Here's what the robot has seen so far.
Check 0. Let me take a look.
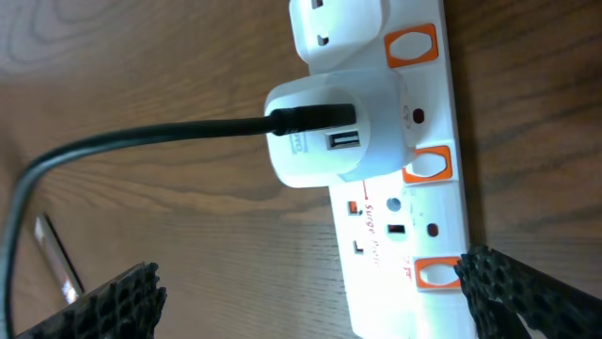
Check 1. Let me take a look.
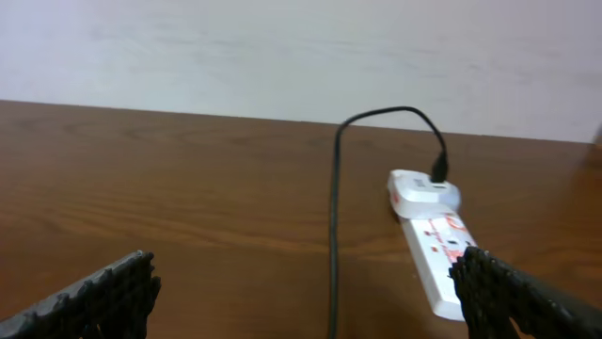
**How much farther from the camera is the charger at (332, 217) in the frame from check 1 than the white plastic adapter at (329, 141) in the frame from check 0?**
0.245 m

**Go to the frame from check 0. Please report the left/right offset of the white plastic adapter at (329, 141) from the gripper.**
right 0.013 m

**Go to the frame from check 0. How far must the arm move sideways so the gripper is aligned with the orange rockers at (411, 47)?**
right 0.050 m

